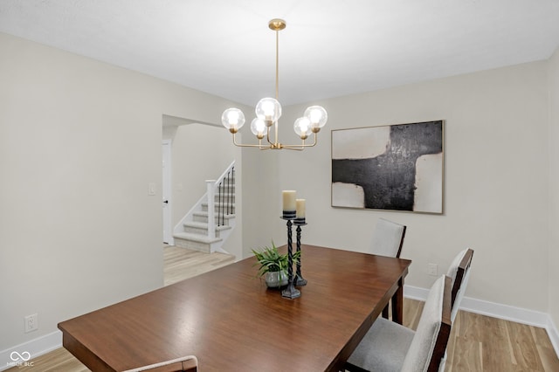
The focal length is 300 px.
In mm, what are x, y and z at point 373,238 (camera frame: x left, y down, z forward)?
(-812, 457, 2600)

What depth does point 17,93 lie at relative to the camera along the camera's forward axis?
2174 mm

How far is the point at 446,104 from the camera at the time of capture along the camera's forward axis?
122 inches

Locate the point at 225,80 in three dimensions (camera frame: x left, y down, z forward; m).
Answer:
(0.57, -1.12, 3.18)

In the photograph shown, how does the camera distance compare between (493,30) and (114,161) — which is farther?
(114,161)

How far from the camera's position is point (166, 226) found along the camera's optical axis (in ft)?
19.5

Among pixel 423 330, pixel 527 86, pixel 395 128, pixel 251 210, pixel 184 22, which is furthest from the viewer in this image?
pixel 251 210

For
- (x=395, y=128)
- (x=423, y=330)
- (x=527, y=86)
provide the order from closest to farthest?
1. (x=423, y=330)
2. (x=527, y=86)
3. (x=395, y=128)

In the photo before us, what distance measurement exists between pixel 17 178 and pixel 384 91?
3.51 meters

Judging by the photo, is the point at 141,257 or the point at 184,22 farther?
the point at 141,257

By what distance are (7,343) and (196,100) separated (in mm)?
2684

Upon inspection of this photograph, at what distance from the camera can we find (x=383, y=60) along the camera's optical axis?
265cm

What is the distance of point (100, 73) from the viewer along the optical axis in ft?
8.66

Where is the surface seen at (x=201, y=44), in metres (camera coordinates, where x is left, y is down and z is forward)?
(0.61, -1.10, 2.34)

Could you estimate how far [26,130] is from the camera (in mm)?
2215

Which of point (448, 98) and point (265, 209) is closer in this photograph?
point (448, 98)

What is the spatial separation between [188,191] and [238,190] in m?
2.29

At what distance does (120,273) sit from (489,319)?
350 cm

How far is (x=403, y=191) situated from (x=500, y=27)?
1697 mm

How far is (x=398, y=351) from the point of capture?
4.85 ft

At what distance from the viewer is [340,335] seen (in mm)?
1158

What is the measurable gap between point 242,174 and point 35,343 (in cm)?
268

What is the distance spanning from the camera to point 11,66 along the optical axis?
2146 millimetres
